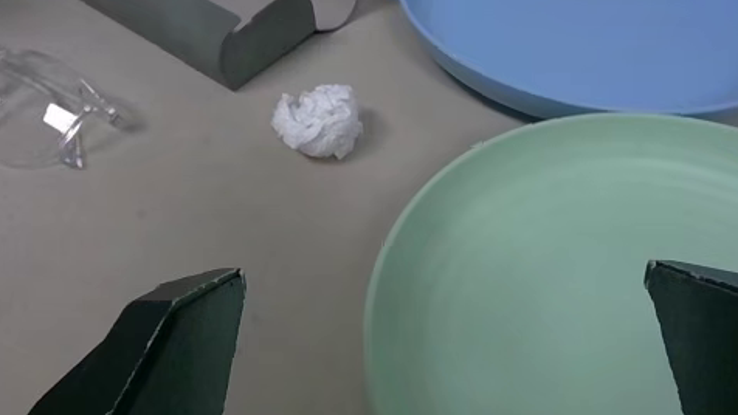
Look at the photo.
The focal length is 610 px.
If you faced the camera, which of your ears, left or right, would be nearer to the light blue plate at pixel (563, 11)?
left
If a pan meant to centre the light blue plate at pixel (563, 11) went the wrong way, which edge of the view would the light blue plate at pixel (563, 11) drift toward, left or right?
right
